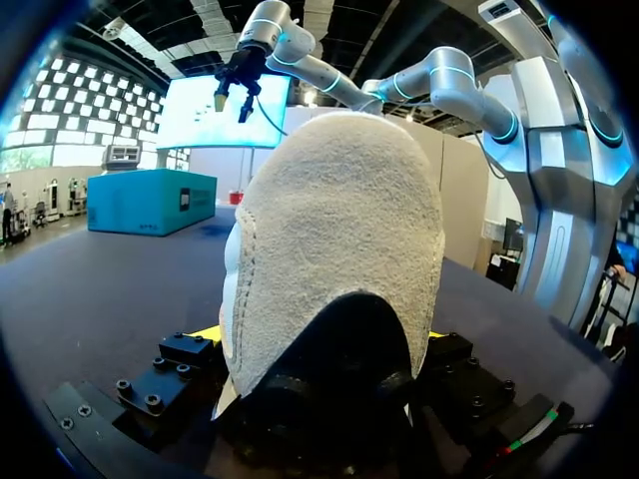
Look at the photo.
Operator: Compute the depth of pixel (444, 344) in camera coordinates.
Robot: 6.9 centimeters
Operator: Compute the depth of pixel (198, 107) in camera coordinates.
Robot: 118.7 centimeters
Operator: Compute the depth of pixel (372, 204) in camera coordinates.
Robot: 5.9 centimeters
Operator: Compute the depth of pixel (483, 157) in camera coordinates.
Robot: 199.7 centimeters
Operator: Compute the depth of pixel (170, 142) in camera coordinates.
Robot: 119.6 centimeters
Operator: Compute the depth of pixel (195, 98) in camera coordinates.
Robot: 115.5 centimeters
